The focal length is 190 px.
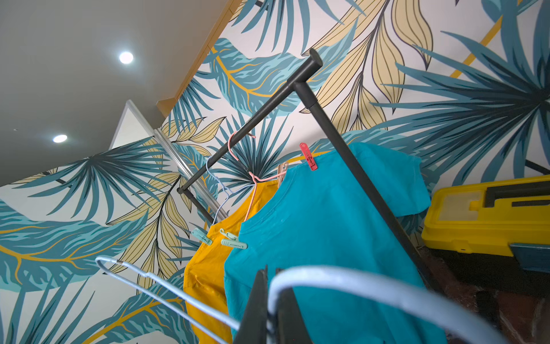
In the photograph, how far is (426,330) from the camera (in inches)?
14.94

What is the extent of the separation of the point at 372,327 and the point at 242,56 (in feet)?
2.64

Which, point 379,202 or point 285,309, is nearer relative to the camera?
point 285,309

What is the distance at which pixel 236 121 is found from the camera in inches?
30.98

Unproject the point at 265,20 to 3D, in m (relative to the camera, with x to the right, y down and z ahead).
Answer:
(-0.015, -0.431, 0.599)

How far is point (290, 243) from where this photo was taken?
0.41 meters

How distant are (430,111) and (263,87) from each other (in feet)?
1.64

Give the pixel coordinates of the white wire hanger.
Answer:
(357, 278)

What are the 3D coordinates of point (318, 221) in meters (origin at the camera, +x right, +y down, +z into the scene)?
(0.099, 0.100, 0.398)

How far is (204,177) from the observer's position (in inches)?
38.96

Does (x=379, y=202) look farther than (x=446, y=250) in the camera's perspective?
No

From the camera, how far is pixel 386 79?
530mm

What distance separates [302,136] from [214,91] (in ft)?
1.28

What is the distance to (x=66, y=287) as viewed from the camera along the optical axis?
569 mm

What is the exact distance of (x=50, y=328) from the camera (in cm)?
52.3

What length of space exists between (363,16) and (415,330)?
679 mm

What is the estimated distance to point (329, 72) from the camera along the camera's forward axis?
582 millimetres

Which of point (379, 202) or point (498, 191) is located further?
point (498, 191)
